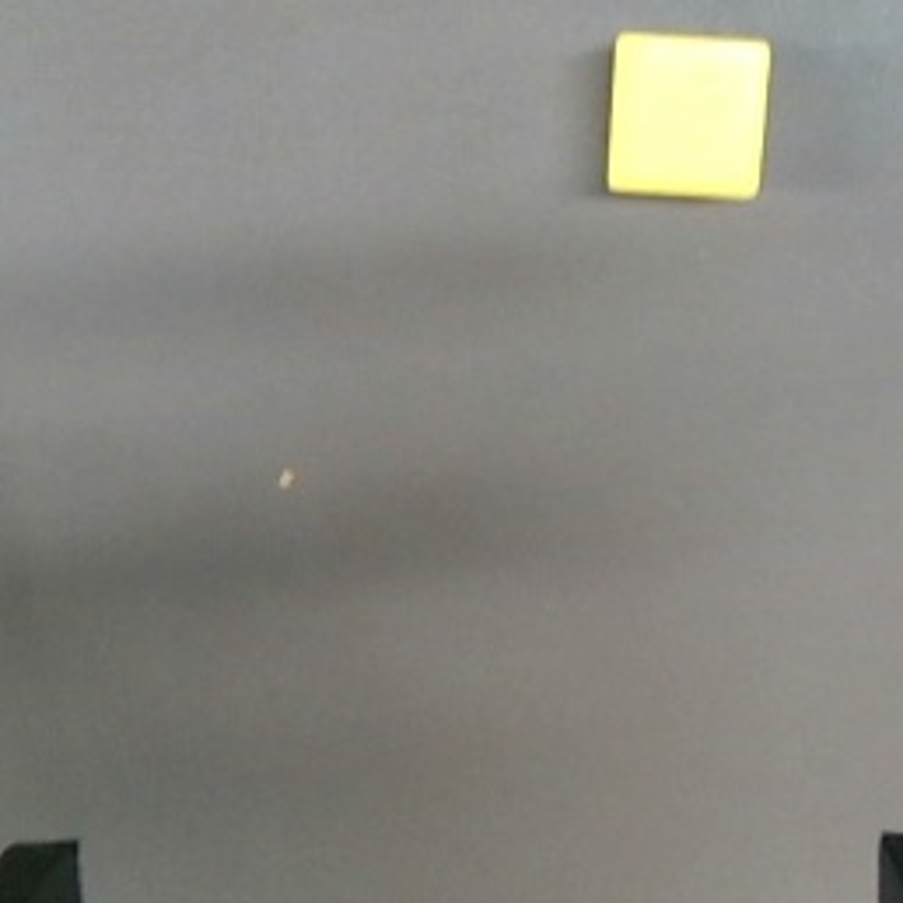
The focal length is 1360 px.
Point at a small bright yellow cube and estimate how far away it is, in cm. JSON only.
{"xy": [684, 92], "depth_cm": 43.2}
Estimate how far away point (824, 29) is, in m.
0.468
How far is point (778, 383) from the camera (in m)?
0.493
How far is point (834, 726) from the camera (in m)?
0.517
